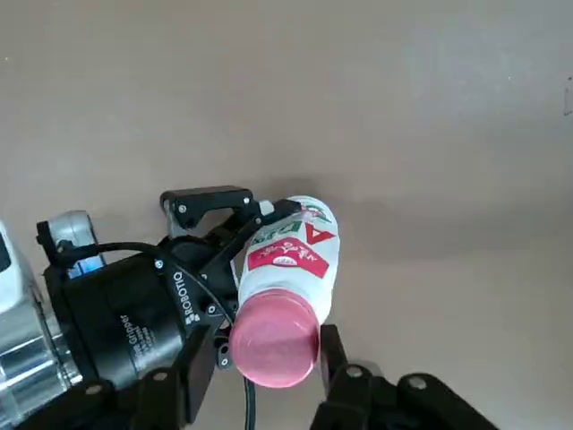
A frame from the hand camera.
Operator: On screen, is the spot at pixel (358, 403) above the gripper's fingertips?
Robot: no
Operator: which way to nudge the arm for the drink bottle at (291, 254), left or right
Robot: right
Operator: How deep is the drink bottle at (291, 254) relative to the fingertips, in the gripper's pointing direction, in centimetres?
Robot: about 4.1 cm
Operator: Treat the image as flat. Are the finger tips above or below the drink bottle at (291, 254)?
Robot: below
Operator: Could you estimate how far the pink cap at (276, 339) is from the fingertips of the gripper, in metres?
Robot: about 0.008 m
